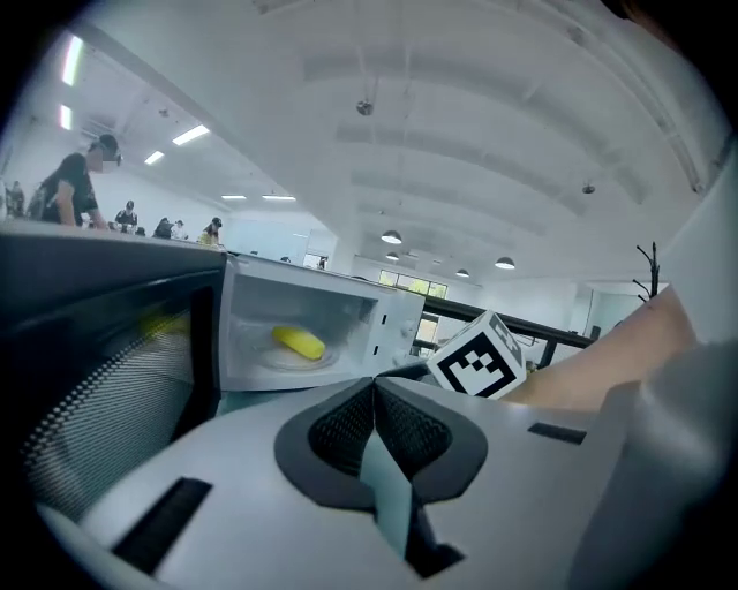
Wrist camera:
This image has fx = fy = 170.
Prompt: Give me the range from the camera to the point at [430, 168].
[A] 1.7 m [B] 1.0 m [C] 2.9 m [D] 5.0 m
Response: [C]

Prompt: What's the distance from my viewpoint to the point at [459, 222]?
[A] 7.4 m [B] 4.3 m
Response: [B]

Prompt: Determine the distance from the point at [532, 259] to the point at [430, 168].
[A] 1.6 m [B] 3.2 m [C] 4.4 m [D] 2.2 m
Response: [C]

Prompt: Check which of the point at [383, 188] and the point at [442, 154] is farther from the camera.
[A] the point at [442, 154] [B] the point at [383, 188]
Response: [B]

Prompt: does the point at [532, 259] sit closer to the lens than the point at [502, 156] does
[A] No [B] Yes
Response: [A]

